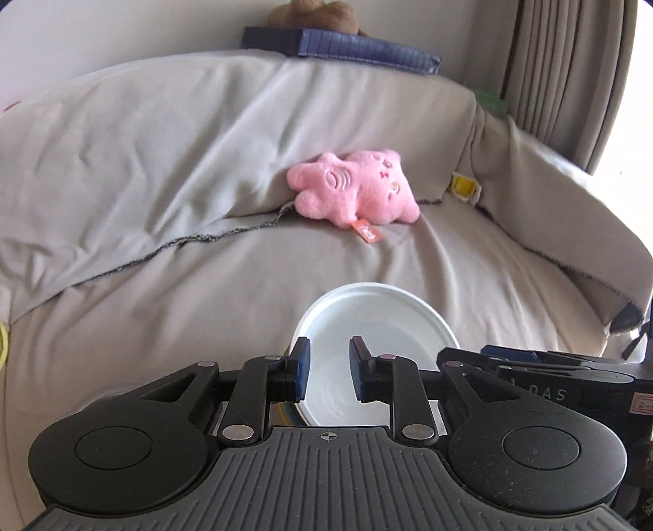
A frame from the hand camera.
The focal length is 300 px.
what depth is the white bowl seen at [380, 322] at
Roughly is fine.
Answer:
about 26 centimeters
Check the photo: how much farther is the spot at pixel [241, 41] than the dark blue cushion seen at [338, 45]? Roughly is fine.
Answer:
about 11 centimeters
What is the true 3D distance from the pink plush toy seen at [356, 187] to the spot at pixel [78, 345]? Roughly is fine.
Answer:
about 49 centimeters
How far into the scene is the brown plush seen at [314, 14], counting from the camera? Roughly is fine.
Answer:
about 39 centimeters
